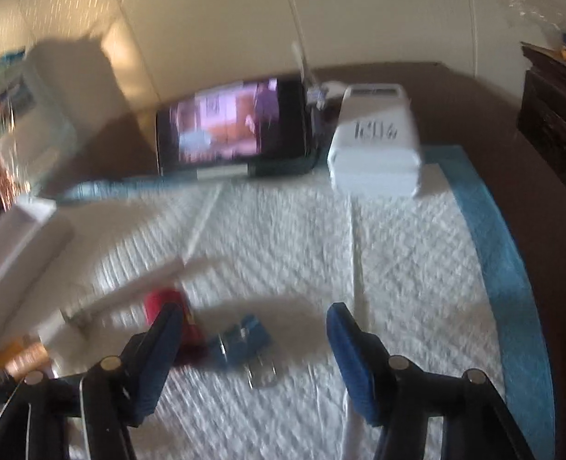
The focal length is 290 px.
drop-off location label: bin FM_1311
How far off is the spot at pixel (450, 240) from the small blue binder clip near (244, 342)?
about 140 millimetres
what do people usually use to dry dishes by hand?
A tea towel
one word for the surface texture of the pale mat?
Quilted
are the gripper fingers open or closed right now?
The gripper fingers are open, with a gap between them.
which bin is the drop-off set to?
The drop-off is set to bin FM_1311.
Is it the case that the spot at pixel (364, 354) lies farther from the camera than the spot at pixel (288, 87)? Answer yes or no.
no
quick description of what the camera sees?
A gripper is over a pale, blue-edged mat with small red and blue items on it, and a phone-like screen and a white device stand at the back.
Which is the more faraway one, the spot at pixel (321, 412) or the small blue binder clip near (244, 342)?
the small blue binder clip near (244, 342)
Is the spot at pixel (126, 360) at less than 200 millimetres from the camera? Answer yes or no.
yes
